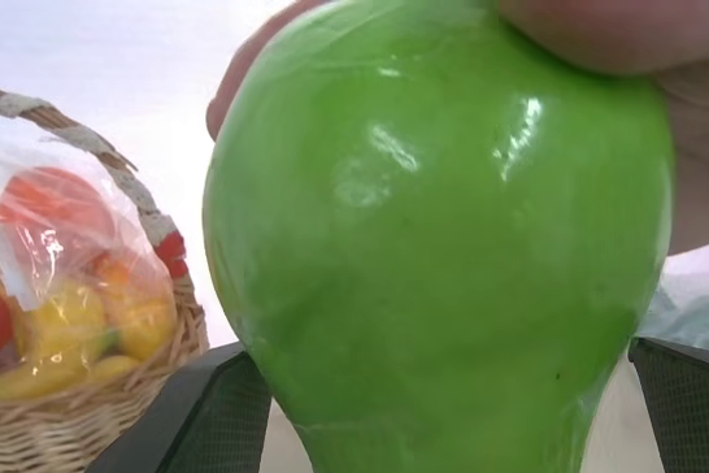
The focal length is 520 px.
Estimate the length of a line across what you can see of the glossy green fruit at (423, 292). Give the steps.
Actual span ≈ 6.2 cm
Edges: (202, 209), (615, 364)
Span in the image = √((615 − 202)² + (364 − 209)²) = 441 px
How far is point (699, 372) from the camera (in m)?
0.082
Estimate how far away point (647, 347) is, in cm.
10.1
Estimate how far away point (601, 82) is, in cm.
6.0
